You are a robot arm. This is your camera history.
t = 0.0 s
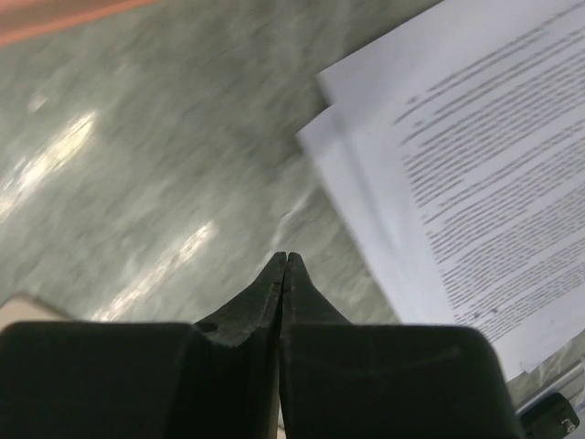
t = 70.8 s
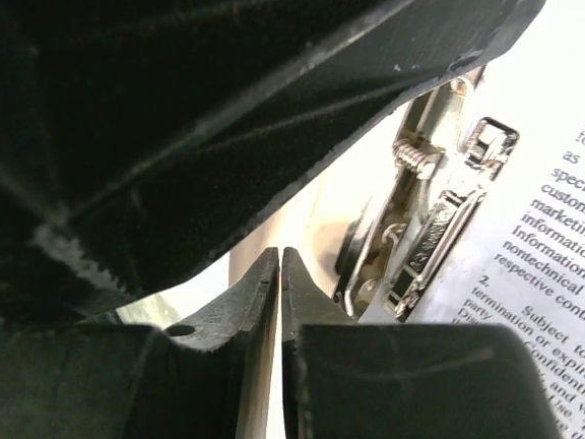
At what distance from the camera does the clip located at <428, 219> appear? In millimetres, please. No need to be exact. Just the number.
119
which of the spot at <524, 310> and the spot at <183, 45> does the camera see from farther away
spot at <524, 310>
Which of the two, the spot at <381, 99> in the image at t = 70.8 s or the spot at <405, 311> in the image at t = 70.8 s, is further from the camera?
spot at <405, 311> in the image at t = 70.8 s
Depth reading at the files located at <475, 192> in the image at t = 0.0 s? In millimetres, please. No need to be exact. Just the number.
220
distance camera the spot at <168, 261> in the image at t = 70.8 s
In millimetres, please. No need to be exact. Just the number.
53
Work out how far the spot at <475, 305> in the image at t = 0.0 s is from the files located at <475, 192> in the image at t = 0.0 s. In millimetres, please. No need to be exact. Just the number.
94
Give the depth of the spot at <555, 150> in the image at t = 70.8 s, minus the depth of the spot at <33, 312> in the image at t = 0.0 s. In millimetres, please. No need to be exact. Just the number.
-86
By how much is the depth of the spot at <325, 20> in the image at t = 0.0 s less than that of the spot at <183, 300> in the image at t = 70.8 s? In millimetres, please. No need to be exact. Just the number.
103
